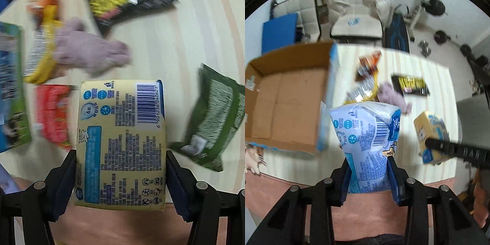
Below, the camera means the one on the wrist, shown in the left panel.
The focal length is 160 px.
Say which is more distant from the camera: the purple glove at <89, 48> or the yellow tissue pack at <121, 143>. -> The purple glove.
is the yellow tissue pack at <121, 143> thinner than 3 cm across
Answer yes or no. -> No.
